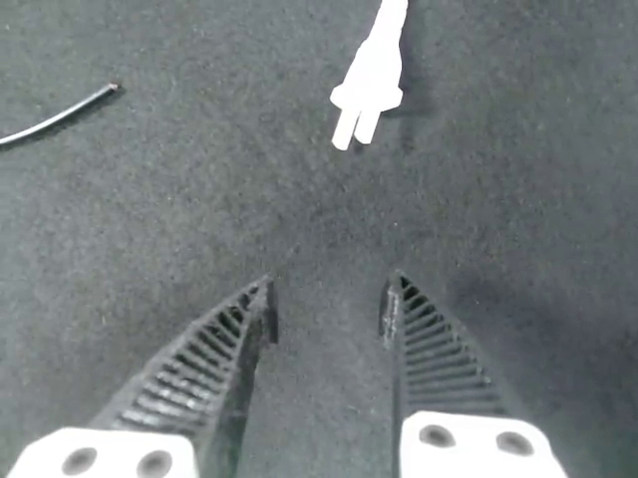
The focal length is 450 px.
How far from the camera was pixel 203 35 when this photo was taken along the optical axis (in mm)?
163

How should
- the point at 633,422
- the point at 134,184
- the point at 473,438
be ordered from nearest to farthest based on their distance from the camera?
the point at 473,438 → the point at 633,422 → the point at 134,184

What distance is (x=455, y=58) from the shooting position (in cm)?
14.7

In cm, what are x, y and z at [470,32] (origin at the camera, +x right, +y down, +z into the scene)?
(5.1, -6.4, 14.7)

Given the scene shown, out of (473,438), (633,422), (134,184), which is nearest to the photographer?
(473,438)

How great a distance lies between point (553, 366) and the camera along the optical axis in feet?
0.455

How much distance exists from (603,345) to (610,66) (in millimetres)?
85

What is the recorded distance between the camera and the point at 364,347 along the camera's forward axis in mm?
149

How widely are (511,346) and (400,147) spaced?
72 millimetres

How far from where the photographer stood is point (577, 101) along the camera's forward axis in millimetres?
140

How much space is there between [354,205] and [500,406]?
0.079 metres

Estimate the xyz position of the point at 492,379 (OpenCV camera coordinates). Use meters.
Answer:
(0.038, 0.031, 0.095)

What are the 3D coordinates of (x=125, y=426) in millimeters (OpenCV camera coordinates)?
(-33, 34, 80)

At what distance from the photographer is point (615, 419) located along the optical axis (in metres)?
0.135

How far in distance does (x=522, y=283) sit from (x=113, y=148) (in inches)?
5.86

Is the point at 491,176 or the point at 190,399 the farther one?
the point at 491,176

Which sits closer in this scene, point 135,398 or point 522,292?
point 135,398

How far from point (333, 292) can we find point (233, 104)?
75 millimetres

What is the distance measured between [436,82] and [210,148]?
80mm

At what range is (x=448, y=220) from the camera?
0.479 ft

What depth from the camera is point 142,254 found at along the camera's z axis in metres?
0.164

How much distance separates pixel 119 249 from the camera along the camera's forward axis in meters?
0.166
